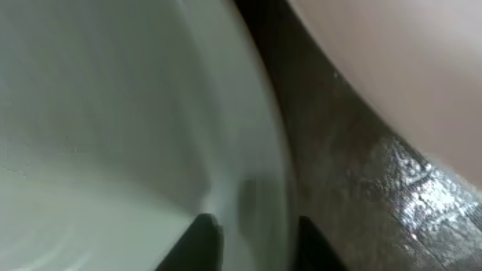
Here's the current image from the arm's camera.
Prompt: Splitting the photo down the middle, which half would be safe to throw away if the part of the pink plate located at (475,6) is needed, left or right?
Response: Left

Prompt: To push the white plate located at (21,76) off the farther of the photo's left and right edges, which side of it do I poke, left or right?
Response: Left

